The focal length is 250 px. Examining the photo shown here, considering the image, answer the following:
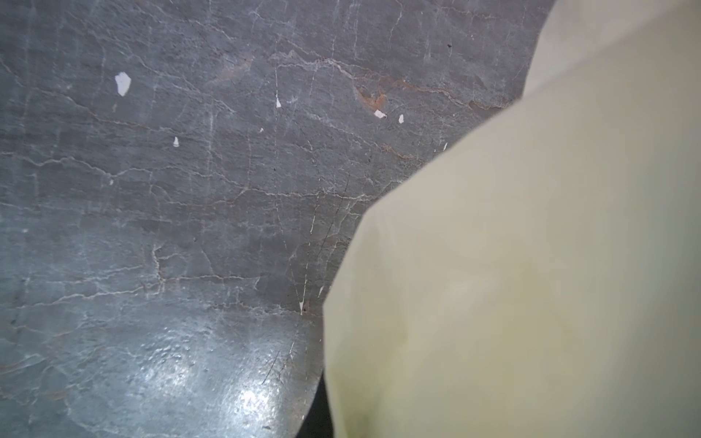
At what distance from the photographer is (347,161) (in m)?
0.142

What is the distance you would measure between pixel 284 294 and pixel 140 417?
0.080 m

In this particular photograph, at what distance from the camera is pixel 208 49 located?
0.127m

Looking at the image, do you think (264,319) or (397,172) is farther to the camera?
(397,172)

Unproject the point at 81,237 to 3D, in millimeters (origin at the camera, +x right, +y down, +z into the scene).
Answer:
(-122, 12, 111)

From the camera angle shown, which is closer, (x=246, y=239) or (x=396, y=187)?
(x=246, y=239)

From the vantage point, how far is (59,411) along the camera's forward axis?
0.106m

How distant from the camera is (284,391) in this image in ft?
0.421

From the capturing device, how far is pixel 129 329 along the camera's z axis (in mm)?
113

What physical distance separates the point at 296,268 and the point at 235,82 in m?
0.098

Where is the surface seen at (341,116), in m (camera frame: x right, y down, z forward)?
(-0.005, -0.051, 0.142)

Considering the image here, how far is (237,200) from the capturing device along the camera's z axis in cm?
12.7

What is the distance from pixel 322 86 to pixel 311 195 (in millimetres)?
59

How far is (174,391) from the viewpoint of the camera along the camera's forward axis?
11.7 centimetres

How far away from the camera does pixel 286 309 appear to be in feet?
0.429

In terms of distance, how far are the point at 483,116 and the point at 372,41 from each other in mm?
86

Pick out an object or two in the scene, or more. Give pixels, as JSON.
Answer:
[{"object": "bag", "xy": [531, 265]}]
